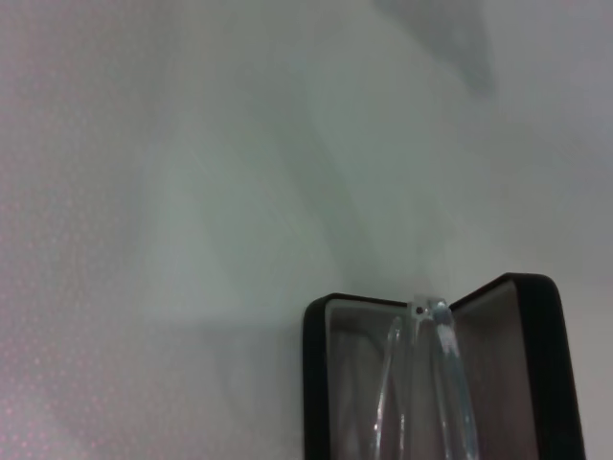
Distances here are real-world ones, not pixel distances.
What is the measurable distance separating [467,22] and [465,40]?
1.6 cm

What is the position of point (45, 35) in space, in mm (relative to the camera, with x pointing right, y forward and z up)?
(-95, 207, 69)

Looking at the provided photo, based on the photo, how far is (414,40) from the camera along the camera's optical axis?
12.62 inches

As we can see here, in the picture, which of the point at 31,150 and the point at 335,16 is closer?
the point at 31,150

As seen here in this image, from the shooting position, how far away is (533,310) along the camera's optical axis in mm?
181

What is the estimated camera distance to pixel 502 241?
1.007 ft

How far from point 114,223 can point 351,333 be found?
95mm

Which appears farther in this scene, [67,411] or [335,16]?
[335,16]

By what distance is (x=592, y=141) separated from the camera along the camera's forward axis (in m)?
0.388

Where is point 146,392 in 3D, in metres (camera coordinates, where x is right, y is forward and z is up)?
(-0.054, 0.189, -0.052)

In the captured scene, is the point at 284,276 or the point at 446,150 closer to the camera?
the point at 284,276

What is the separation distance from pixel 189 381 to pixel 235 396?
0.057ft

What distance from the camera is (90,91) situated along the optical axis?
210mm

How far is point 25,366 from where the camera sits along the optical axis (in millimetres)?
174

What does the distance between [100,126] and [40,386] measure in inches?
3.54

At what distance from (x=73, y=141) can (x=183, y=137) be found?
0.040 meters

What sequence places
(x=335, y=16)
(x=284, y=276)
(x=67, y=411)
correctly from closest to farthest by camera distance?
(x=67, y=411)
(x=284, y=276)
(x=335, y=16)

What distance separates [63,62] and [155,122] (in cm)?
3.7

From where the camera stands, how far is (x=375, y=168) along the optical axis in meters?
0.274

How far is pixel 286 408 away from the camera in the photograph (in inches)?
8.36

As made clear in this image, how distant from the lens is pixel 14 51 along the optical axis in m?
0.199

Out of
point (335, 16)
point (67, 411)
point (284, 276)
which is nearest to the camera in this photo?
point (67, 411)

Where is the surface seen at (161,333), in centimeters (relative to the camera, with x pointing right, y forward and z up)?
(-5.1, 19.7, -3.5)
